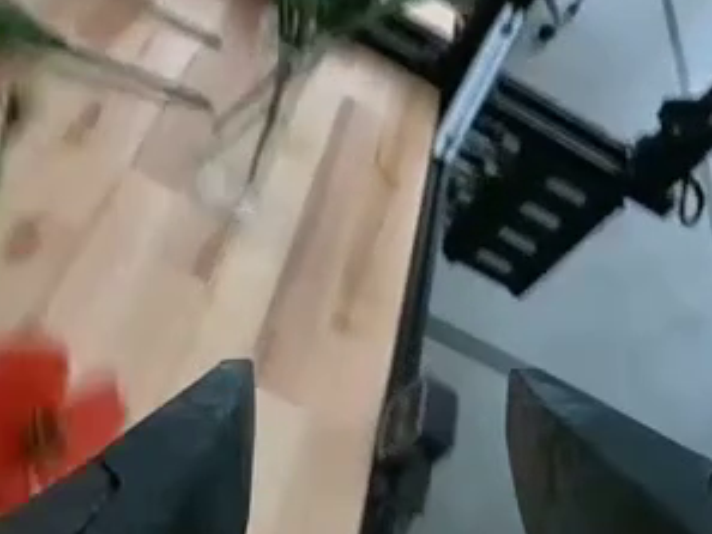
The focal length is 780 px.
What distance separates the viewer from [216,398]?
0.09m

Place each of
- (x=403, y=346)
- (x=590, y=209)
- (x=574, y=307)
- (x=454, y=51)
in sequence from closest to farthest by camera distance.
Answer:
(x=403, y=346)
(x=454, y=51)
(x=590, y=209)
(x=574, y=307)

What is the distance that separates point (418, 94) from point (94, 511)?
74.0 centimetres

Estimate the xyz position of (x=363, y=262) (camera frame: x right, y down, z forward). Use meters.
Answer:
(0.004, -0.004, 0.589)

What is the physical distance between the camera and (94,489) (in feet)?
0.22

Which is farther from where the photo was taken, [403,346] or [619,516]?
[403,346]

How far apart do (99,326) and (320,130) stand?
11.33 inches

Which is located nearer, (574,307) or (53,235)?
(53,235)

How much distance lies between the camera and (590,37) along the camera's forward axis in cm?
337.2

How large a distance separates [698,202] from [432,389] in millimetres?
500

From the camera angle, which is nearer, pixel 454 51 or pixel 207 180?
pixel 207 180

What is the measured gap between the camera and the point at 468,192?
882 mm

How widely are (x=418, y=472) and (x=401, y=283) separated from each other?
0.18 meters

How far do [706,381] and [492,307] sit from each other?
75.3 cm

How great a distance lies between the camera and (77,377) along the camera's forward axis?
0.42 metres

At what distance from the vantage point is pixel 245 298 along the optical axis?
513mm

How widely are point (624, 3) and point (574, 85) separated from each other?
1.10 metres

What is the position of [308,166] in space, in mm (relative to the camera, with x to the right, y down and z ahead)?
(-40, -81, 626)

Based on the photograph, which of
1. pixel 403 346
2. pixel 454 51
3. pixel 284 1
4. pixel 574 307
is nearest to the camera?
pixel 284 1

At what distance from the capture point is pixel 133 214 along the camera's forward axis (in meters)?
0.51

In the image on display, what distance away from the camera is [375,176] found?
662 millimetres

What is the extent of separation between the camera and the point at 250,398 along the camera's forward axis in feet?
0.32

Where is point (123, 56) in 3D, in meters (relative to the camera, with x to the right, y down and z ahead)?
(-0.182, -0.165, 0.599)
